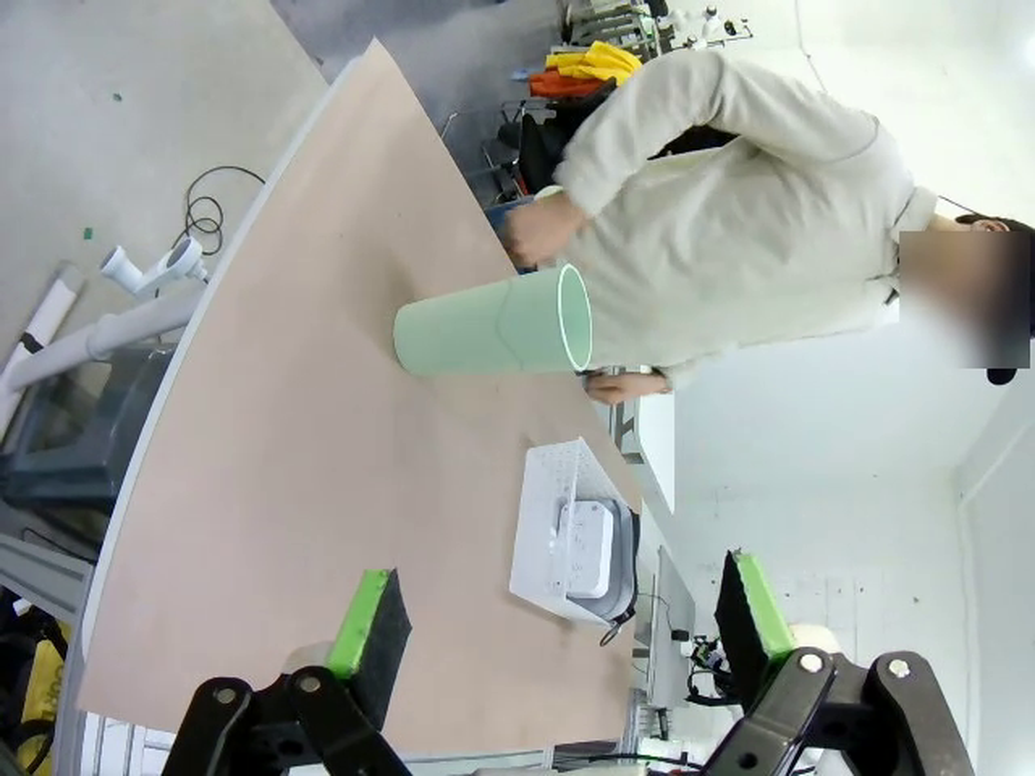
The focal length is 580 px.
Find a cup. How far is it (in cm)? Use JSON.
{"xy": [494, 332], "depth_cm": 45.7}
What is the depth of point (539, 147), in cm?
244.2
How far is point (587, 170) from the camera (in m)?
0.71
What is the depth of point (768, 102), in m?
0.65
